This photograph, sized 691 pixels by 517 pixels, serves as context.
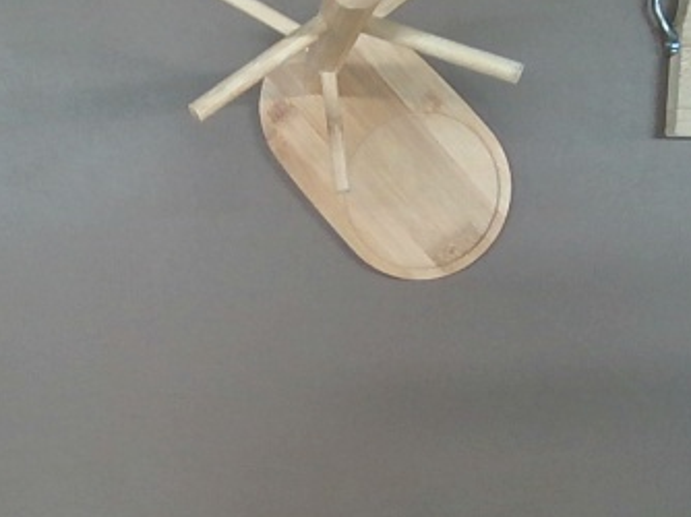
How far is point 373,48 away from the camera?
24.34 inches

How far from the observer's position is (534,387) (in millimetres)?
660

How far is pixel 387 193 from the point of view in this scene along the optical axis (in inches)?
24.71

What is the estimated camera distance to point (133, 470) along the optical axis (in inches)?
24.97

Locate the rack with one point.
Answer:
[381,120]

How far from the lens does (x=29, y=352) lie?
0.619 meters

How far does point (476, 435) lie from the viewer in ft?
2.160

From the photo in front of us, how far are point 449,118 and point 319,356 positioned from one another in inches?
8.24

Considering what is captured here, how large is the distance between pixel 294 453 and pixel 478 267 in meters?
0.210

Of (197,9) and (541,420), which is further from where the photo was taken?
(541,420)

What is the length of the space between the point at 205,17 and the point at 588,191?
1.064ft

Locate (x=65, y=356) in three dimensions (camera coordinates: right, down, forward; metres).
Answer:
(-0.225, 0.079, 0.622)

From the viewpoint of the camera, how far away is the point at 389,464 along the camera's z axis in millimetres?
653

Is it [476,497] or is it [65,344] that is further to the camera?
[476,497]

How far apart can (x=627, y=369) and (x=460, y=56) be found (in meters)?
0.376

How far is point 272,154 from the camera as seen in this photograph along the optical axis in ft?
2.056

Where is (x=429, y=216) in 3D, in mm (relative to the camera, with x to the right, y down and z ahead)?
(63, -32, 631)
